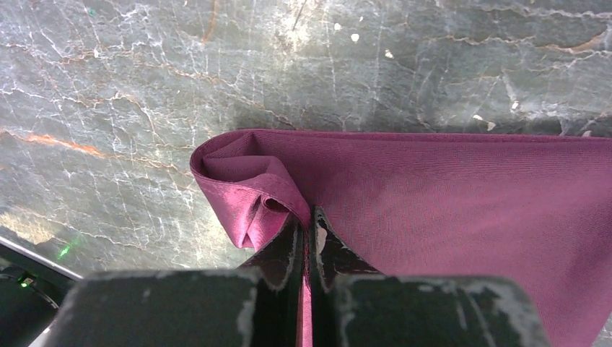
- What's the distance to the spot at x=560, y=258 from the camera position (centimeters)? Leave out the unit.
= 13.8
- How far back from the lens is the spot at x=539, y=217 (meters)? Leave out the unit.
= 0.130
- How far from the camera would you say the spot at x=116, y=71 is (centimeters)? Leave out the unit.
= 14.8
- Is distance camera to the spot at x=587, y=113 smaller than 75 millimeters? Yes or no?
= no
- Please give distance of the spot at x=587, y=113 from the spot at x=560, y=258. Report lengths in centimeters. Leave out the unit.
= 6.8
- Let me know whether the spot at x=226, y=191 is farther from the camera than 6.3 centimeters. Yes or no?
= yes
